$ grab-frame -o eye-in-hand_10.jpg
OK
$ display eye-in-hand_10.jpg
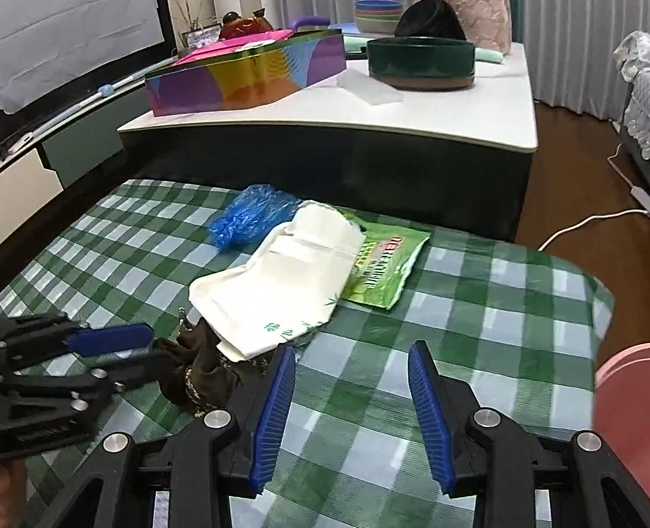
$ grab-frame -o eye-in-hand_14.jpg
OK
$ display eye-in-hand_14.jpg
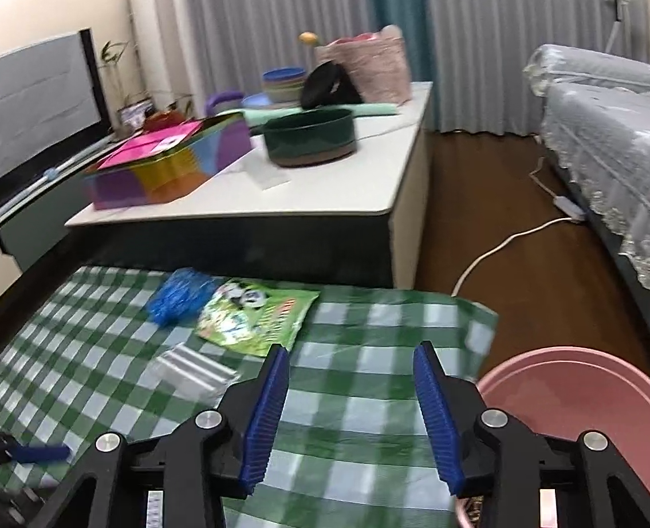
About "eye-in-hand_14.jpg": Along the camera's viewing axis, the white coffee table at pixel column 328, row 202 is 37 cm out.
